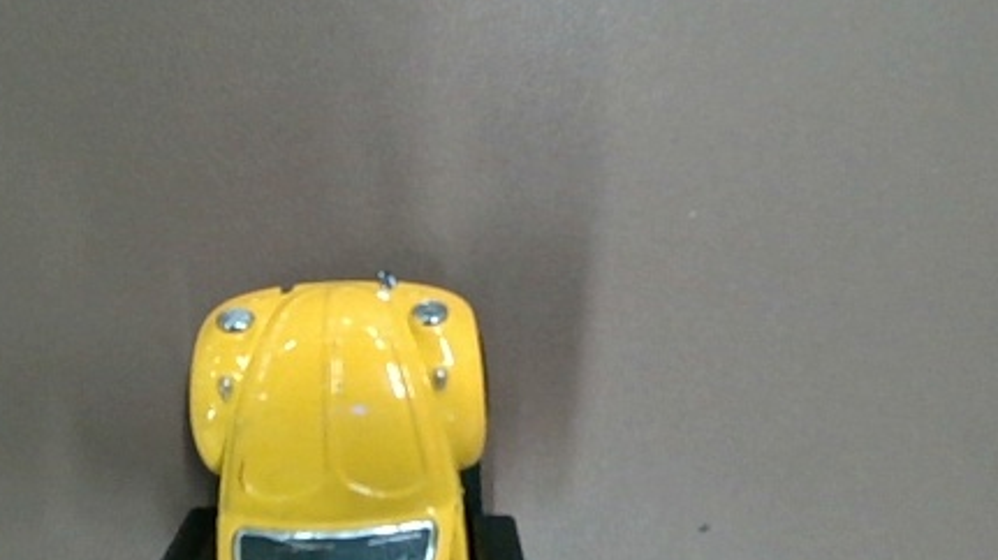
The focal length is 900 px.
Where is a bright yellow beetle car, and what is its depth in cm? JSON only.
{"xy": [334, 394], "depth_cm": 12.9}
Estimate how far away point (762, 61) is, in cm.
16.1
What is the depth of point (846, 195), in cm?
16.4
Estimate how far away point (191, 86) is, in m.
0.154
